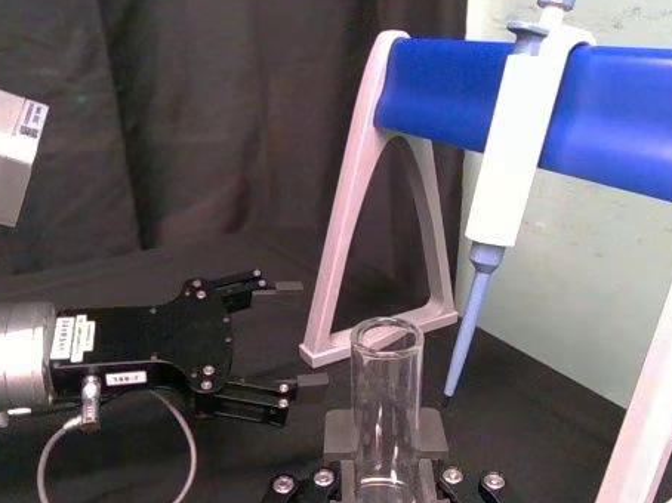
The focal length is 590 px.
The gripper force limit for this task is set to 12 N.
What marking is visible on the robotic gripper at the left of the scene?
The gripper bears white labels with dark printed markings.

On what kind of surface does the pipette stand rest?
A black, cloth-like surface

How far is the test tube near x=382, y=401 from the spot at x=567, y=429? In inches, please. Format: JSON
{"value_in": 13.8}

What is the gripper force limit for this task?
12 N

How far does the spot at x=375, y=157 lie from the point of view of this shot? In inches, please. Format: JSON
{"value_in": 18.7}

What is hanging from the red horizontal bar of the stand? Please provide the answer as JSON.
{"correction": "The horizontal bar is blue, not red.", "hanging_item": "pipette"}

